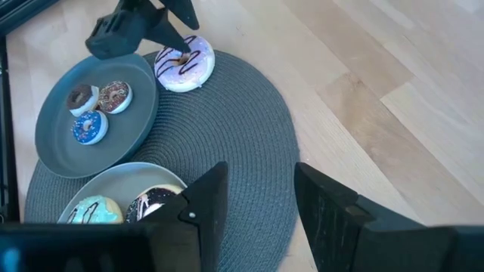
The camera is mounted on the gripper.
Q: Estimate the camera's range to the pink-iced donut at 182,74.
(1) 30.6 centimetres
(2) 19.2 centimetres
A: 1
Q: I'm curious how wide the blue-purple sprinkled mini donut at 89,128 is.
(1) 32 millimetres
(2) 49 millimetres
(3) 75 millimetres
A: 2
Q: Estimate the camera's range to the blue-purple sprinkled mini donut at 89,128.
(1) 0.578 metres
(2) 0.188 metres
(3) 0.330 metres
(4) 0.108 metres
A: 3
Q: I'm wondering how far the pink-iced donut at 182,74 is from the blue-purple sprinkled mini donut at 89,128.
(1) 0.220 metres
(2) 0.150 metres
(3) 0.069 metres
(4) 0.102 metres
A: 2
